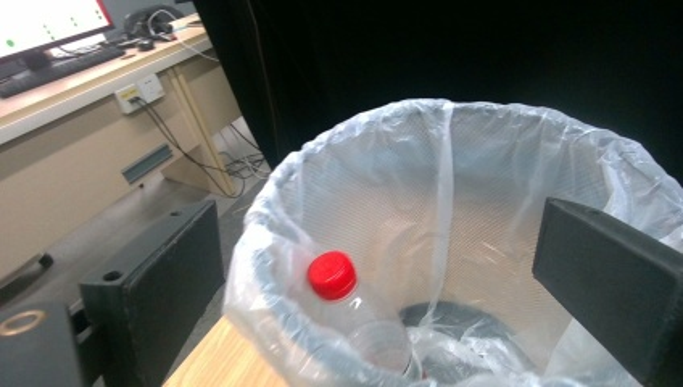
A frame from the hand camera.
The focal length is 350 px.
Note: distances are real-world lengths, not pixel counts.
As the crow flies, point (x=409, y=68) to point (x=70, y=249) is 177.7 centimeters.
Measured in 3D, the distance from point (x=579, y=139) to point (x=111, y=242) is 190.9 centimeters.
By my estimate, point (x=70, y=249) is 166.9 centimeters from the camera.
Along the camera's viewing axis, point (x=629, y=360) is 7.3 centimeters out.
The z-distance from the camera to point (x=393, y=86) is 92.3 centimeters.
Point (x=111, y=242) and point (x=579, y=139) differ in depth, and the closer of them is point (x=579, y=139).
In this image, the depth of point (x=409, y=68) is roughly 86.8 centimeters.
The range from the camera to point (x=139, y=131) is 133.4 centimeters.
